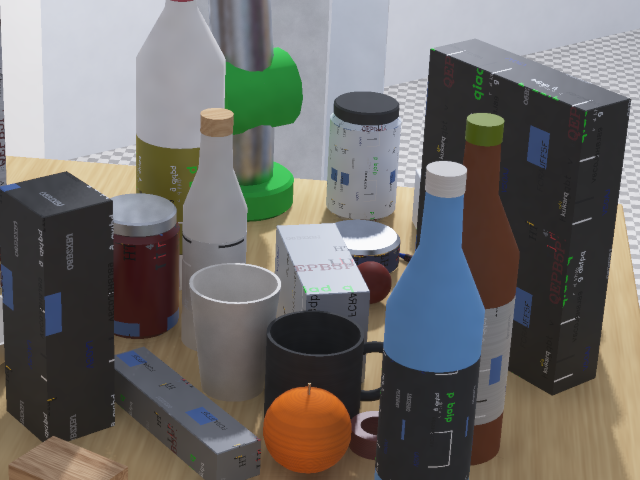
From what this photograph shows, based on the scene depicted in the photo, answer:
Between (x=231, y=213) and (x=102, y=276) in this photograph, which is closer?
(x=102, y=276)

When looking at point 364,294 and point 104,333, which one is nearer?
point 104,333

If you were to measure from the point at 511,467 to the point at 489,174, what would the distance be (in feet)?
0.865

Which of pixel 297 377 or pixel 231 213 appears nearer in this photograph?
pixel 297 377

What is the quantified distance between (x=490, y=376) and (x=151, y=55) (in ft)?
1.567

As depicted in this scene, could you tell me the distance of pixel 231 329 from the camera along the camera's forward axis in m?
1.478

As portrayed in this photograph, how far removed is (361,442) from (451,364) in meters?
0.191

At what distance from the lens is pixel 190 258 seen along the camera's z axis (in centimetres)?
156.7

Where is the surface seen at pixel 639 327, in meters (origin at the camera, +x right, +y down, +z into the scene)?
(0.320, 0.088, 1.687)

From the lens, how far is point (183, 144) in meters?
1.651

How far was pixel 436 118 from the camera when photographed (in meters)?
1.589

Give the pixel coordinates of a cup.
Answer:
(233, 327)

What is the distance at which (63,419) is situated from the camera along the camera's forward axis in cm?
143.3

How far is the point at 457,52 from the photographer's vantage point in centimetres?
156.5

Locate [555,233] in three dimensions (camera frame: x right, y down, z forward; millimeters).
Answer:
(209, -6, 1500)

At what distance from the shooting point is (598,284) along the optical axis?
1.537 m

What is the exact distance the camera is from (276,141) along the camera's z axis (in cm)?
351.1

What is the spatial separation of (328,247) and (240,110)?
0.280 metres
